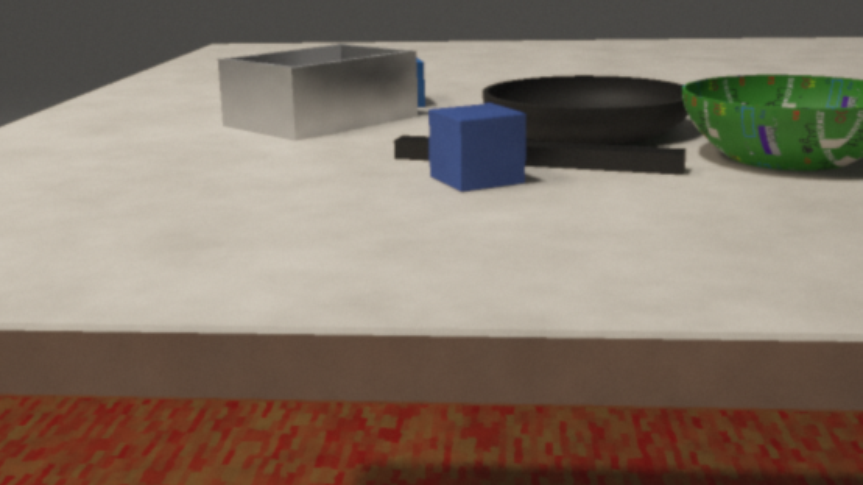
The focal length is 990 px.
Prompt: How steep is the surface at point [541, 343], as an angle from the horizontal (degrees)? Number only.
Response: 87

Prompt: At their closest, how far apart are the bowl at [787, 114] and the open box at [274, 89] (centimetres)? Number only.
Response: 21.4

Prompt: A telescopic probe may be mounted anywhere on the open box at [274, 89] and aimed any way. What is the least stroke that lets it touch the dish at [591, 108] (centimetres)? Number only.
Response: 6.2

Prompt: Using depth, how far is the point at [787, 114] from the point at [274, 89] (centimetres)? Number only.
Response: 33.4

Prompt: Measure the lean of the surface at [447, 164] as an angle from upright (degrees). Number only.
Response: 0

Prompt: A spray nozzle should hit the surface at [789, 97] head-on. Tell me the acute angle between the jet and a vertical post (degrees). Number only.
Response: 64

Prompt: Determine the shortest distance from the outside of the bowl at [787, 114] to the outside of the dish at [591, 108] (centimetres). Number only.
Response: 1.1

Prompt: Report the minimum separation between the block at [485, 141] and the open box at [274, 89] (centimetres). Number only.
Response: 14.4

